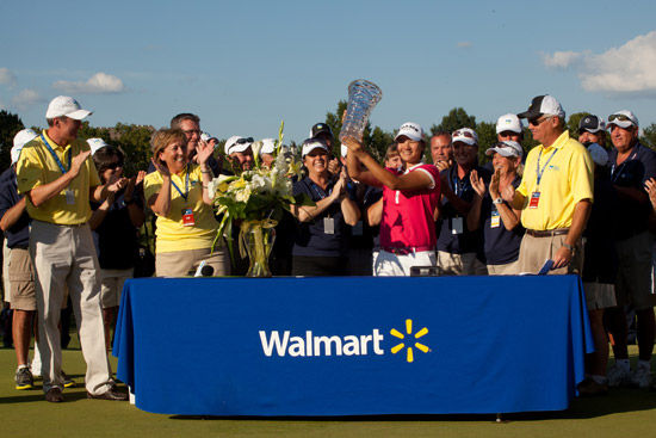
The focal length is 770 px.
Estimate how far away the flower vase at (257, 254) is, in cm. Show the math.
Edges: (260, 225), (256, 277)
Real span ≈ 36.5 cm
Span in the image = sqrt((260 - 256)^2 + (277 - 225)^2) = 52 px
Depth = focal length * real span / span in the image = 770 * 36.5 / 52 = 540.5 cm
